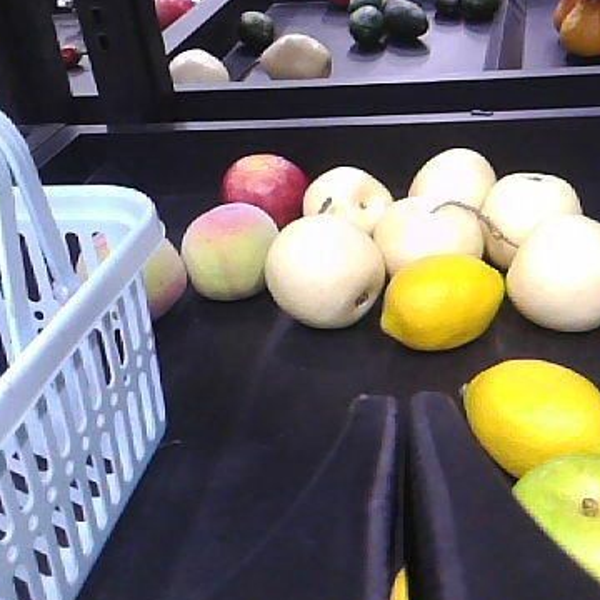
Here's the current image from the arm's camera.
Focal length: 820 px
Prompt: left or right of the gripper, the basket?
Response: Left.

Prompt: The lemon @ (442,297) is on the left or the right of the end effector?
Response: Right.

Prompt: Is the basket still farther away than 30 centimetres along the line the tool tip is pointing?
Response: Nope.

Prompt: What's the approach distance from the fingertips to the lemon @ (442,297)? A rough figure will do.
Response: 40 centimetres.

